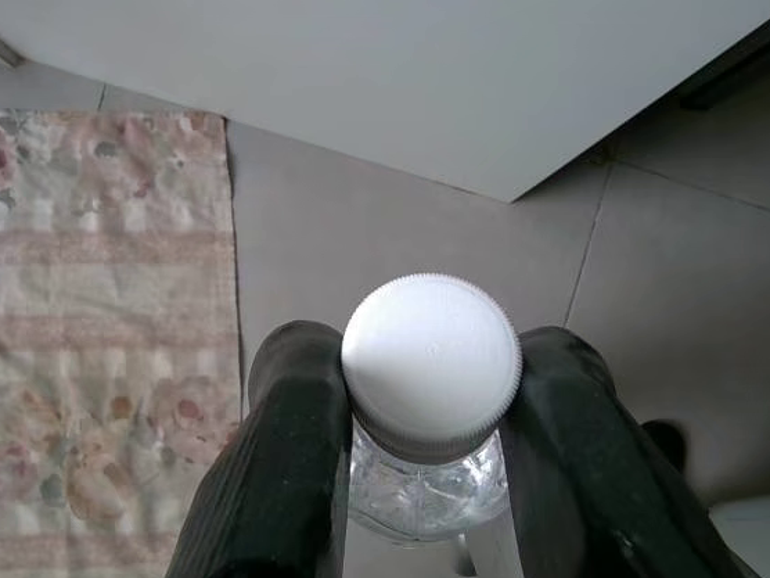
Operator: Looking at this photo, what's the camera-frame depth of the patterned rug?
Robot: approximately 62.8 centimeters
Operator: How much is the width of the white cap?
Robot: approximately 2.6 centimeters
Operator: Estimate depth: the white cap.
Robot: approximately 8.0 centimeters
